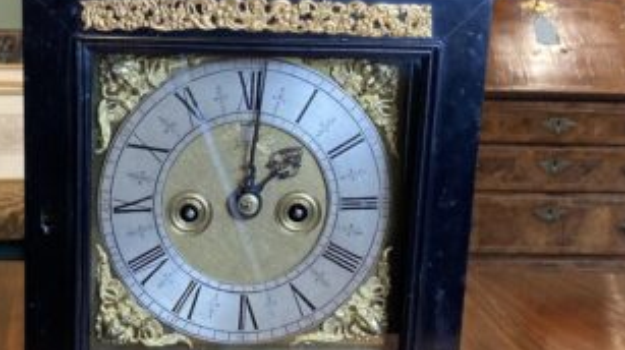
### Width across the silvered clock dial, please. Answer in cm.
17.1

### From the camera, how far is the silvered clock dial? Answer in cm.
80.0

